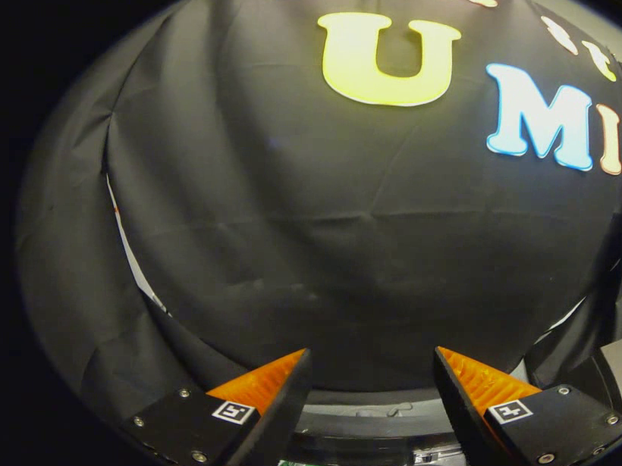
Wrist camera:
Input: Distance of the booth wall at 357,233 from the lens?
(A) 533 millimetres
(B) 193 millimetres
(C) 321 millimetres
(D) 884 millimetres
Output: (A)
Input: distance camera pixel 361,308
(A) 609 millimetres
(B) 380 millimetres
Output: (A)
Input: From the camera's point of view, is pixel 501,201 more than 700 millimetres away?
(A) No
(B) Yes
Output: (A)
Input: How far would I have to move to get from pixel 501,201 to the booth wall at 357,233 in a straight line?
(A) 256 millimetres
(B) 180 millimetres
(C) 364 millimetres
Output: (C)
Input: How far back from the lens is pixel 240,190?
(A) 818 millimetres
(B) 489 millimetres
Output: (B)
Input: Using depth, how far is pixel 526,193 from pixel 366,285?
(A) 189 millimetres
(B) 306 millimetres
(C) 117 millimetres
(D) 494 millimetres
Output: (D)
Input: Estimate depth: pixel 457,337.
(A) 964 millimetres
(B) 637 millimetres
Output: (B)
